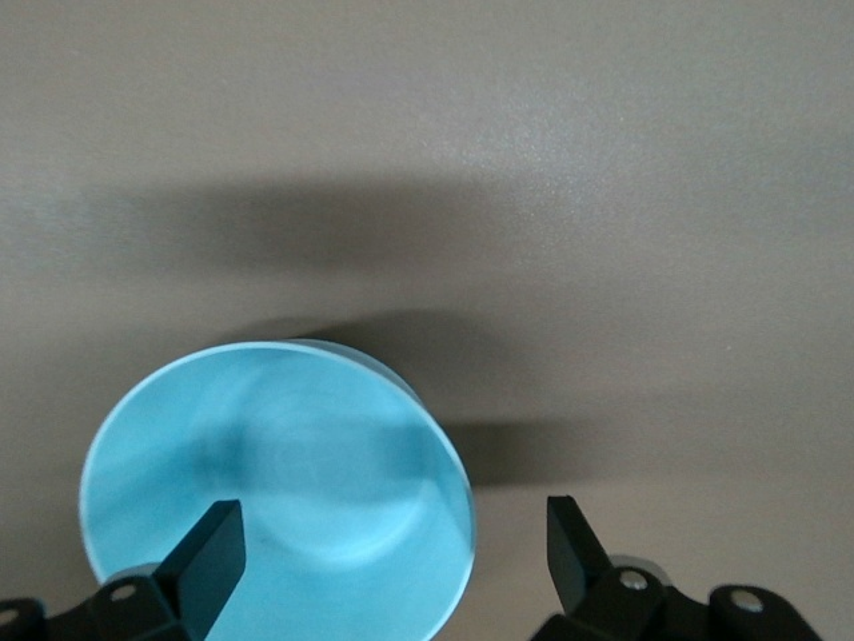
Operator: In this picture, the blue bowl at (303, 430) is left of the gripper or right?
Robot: Left
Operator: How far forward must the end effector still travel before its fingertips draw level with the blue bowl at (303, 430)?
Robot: 3.4 cm
